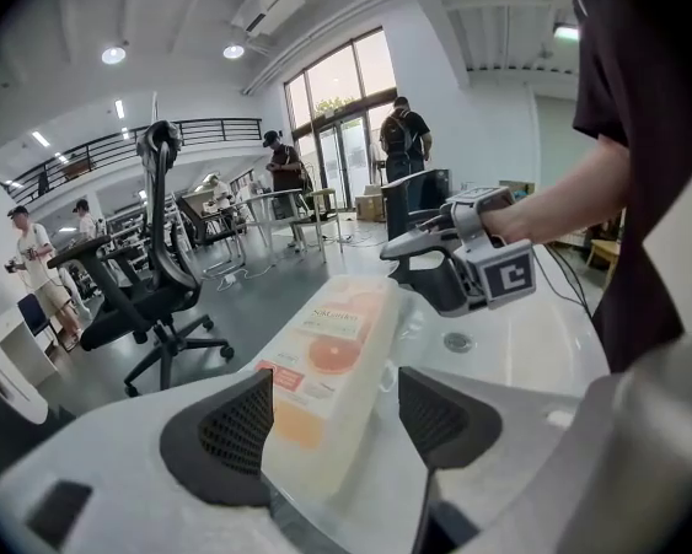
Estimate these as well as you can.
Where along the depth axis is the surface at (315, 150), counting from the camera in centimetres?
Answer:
460 cm.
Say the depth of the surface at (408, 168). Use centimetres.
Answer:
184 cm.
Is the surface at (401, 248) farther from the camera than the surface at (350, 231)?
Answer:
No.
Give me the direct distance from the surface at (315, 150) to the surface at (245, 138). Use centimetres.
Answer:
241 cm.
